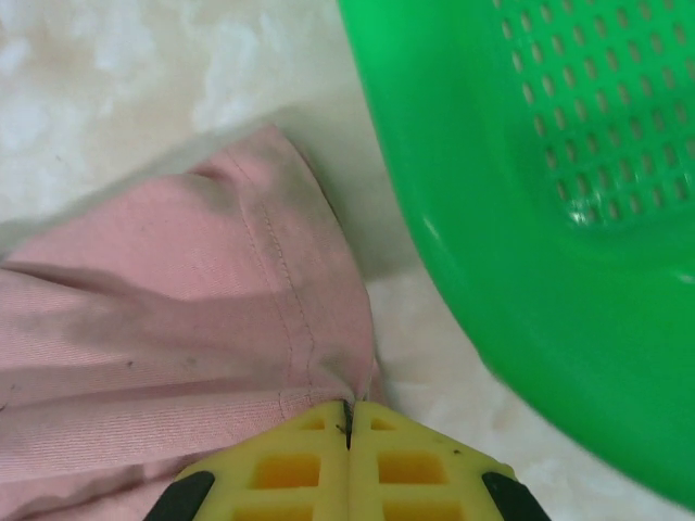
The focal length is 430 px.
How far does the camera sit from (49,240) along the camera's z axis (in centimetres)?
17.4

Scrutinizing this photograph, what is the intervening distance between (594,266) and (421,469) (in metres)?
0.096

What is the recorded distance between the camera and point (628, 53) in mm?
137

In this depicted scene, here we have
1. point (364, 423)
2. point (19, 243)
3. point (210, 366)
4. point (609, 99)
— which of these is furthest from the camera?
point (19, 243)

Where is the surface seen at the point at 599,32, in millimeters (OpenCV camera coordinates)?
(83, -77, 139)

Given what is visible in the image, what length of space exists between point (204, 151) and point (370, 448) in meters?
0.137

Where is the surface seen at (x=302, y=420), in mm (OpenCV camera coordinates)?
(-9, 30, 82)

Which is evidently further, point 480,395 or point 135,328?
point 135,328

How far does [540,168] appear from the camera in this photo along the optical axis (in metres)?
0.142

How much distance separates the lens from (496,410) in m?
0.147

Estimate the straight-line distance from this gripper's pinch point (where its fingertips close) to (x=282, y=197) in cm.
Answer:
8.0

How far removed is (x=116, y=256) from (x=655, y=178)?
19.4 cm

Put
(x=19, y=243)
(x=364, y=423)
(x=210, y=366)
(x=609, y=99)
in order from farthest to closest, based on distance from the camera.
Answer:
(x=19, y=243), (x=210, y=366), (x=609, y=99), (x=364, y=423)

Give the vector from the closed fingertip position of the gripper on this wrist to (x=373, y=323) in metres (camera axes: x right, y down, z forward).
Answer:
(0.009, -0.014, 0.062)

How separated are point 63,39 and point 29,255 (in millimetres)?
93

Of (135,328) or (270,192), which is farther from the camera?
(135,328)

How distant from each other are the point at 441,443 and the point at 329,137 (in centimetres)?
11.9

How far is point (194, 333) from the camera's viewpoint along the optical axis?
164mm

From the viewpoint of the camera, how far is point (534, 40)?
143 mm

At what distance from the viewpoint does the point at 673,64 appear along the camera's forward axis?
0.443ft

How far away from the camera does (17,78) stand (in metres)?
0.185

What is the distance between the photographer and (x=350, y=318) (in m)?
0.148

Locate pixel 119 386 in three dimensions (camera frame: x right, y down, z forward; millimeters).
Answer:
(-90, 48, 168)

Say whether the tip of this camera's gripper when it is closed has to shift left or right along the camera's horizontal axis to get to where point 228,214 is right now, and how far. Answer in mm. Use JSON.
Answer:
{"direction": "left", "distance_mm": 42}

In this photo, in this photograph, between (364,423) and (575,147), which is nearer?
(364,423)

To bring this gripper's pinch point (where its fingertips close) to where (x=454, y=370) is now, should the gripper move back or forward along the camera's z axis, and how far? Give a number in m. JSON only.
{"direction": "forward", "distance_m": 0.057}

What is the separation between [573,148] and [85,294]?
0.628ft
